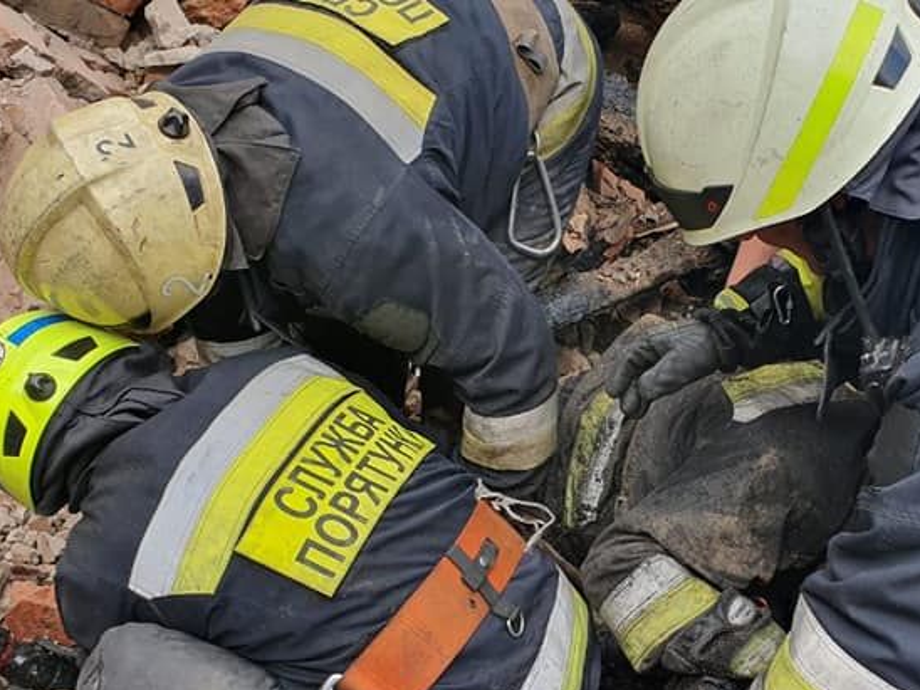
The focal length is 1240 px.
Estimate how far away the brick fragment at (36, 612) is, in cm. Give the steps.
Endpoints: (1, 621), (61, 620)
Physical span: about 15.3 cm
Span in the image = sqrt((61 - 1)^2 + (621 - 620)^2) = 60 px
Distance = focal length * physical span / span in the image = 1240 * 15.3 / 60 = 316.2 cm
